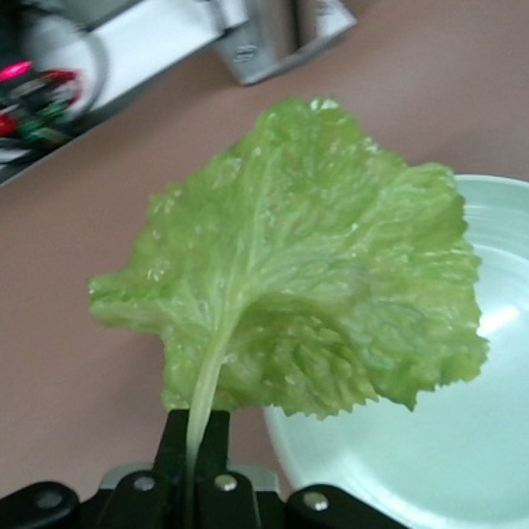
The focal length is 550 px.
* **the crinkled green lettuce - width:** 4.7 inches
